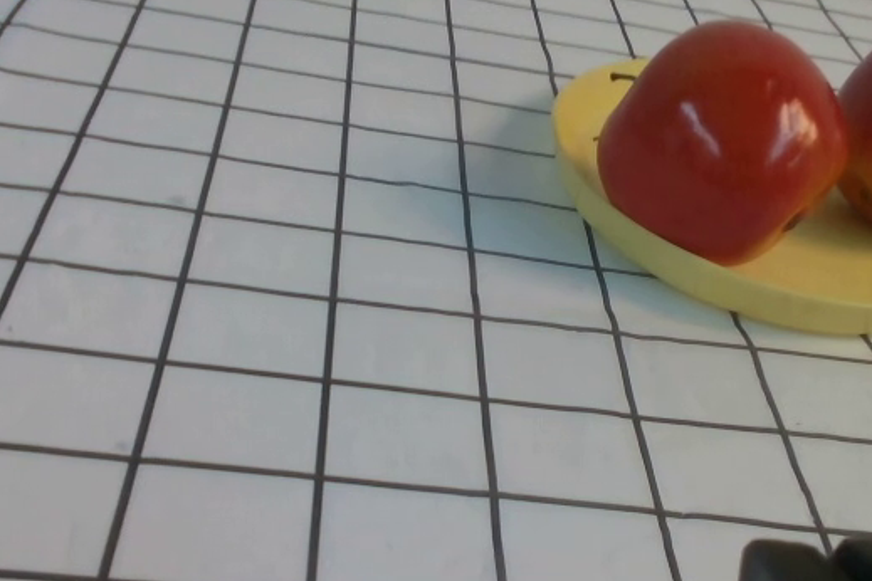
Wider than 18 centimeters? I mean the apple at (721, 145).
no
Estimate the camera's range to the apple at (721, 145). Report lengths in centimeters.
Somewhere near 33.0 centimeters.
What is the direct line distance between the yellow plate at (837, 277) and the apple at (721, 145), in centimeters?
About 9.2 centimeters.
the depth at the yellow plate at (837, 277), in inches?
I'd estimate 15.3 inches.
